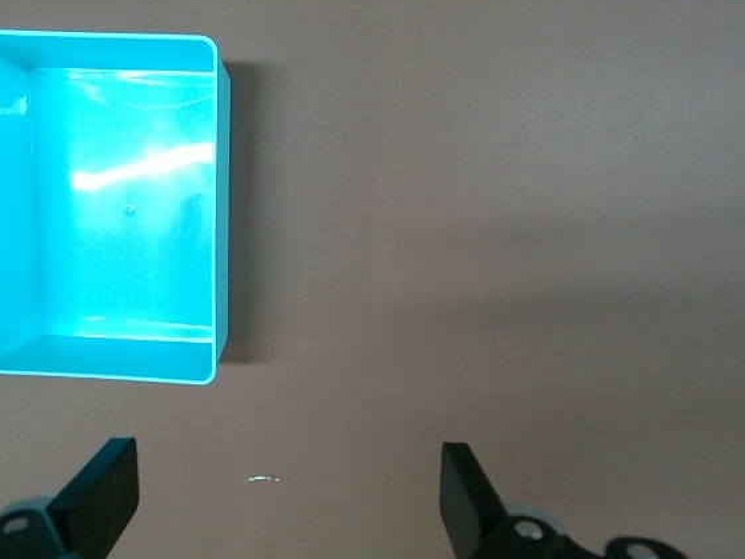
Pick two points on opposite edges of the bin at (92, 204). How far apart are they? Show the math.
True span ≈ 32.3 cm
Opposite edges: (86, 377), (90, 34)
Span in pixels = sqrt((90 - 86)^2 + (377 - 34)^2) = 343 px
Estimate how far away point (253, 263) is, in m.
0.58
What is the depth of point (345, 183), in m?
0.57
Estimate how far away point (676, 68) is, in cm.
53.7
